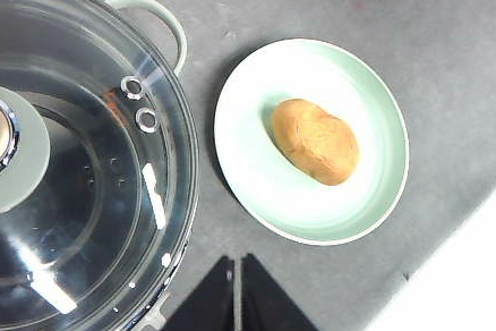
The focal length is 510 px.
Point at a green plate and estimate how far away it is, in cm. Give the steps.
Location: (306, 211)
Edge pixels: (237, 67), (386, 217)
Apparent size = √((386 − 237)² + (217 − 67)²) = 211 px
Physical size ≈ 20.2 cm
Distance = focal length × physical size ÷ apparent size = 510 × 20.2 ÷ 211 = 48.8 cm
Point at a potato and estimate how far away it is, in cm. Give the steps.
Location: (318, 143)
Edge pixels: (273, 114), (355, 166)
Apparent size = √((355 − 273)² + (166 − 114)²) = 97 px
Physical size ≈ 8.9 cm
Distance = focal length × physical size ÷ apparent size = 510 × 8.9 ÷ 97 = 46.8 cm
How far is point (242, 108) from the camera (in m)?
0.502
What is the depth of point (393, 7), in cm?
59.3
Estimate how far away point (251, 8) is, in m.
0.538
